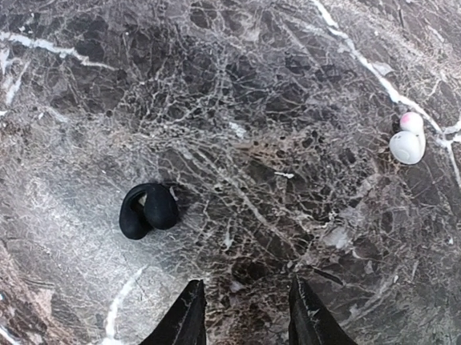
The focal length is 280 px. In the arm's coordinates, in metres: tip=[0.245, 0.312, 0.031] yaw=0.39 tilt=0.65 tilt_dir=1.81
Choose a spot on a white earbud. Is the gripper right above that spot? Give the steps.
White earbud: pixel (408, 142)
Going straight down, the gripper lands at: (242, 279)
Gap right in the image ≈ 0.079 m
Gap up in the image ≈ 0.061 m
Image right, in the arm's axes = (cos(yaw), sin(yaw)) = (cos(0.39), sin(0.39)) = (0.925, 0.380)
Image up, in the arm's axes = (-sin(yaw), cos(yaw)) = (-0.380, 0.925)
Move = gap right × image right + gap up × image up = 0.079 × (0.925, 0.380) + 0.061 × (-0.380, 0.925) = (0.050, 0.086) m
Target = tip + move = (0.245, 0.312) + (0.050, 0.086) = (0.295, 0.398) m
Distance to move = √(0.050² + 0.086²) = 0.099 m
Lined up (within 0.02 m)? 0.099 ≥ 0.02, so no
